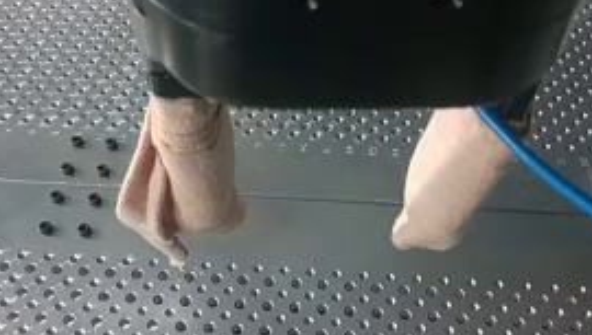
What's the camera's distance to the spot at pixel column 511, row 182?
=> 22.3 in
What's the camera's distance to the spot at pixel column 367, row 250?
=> 20.5 in
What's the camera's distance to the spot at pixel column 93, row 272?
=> 19.8 in
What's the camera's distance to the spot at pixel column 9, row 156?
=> 22.6 in
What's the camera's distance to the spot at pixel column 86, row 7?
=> 27.9 in
